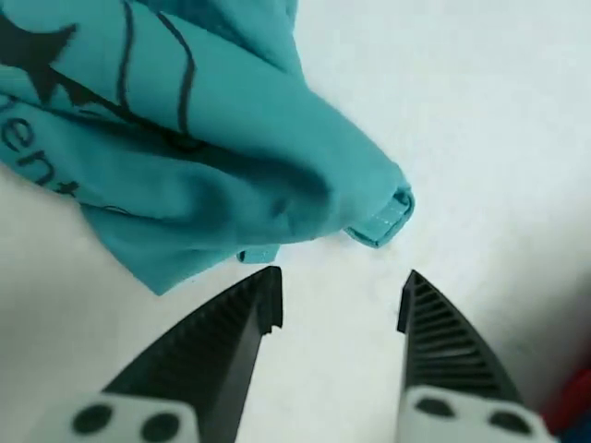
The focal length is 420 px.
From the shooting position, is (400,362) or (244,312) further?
(400,362)

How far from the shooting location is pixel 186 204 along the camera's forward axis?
166 millimetres

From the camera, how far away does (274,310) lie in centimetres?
12.7

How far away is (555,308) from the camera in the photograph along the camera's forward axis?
196 mm

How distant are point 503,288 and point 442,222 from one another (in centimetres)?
4.2

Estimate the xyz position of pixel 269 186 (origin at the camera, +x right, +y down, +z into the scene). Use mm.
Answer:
(-14, -14, 164)

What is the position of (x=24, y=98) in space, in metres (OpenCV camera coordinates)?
(-0.099, -0.044, 0.147)

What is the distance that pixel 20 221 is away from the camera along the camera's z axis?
172mm

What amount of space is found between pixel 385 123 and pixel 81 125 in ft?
0.403

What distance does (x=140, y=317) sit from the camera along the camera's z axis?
7.06 inches

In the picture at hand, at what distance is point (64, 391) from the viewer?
17.8cm

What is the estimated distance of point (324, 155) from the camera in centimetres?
15.6

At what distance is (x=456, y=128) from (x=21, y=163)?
0.585 feet

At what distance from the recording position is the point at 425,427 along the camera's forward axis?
0.071 m

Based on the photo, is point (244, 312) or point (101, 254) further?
point (101, 254)

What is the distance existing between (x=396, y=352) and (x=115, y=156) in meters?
0.145

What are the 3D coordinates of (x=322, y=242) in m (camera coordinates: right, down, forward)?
(0.008, 0.009, 0.185)

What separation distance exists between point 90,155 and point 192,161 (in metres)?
0.038

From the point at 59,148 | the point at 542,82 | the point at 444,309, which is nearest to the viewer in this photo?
the point at 444,309

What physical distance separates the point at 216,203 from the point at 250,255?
0.029 meters

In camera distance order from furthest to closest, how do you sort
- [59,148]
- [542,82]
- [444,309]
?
[542,82] > [59,148] > [444,309]

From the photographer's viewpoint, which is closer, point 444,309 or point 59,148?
point 444,309

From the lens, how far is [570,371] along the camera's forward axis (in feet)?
0.646
